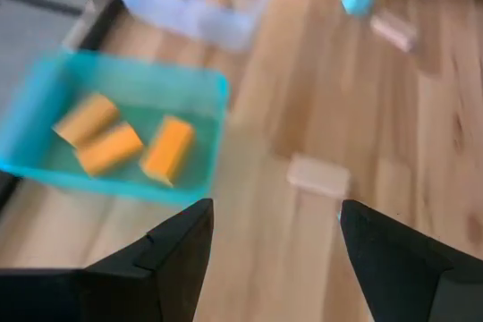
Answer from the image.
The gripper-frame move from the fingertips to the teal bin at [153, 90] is 12.5 centimeters left, 2.2 centimeters up and 23.2 centimeters forward.
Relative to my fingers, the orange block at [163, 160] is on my left.
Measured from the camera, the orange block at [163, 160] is 28.0 centimeters away.
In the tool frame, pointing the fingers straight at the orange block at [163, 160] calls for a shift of 10.1 centimeters left and 3.7 centimeters down.
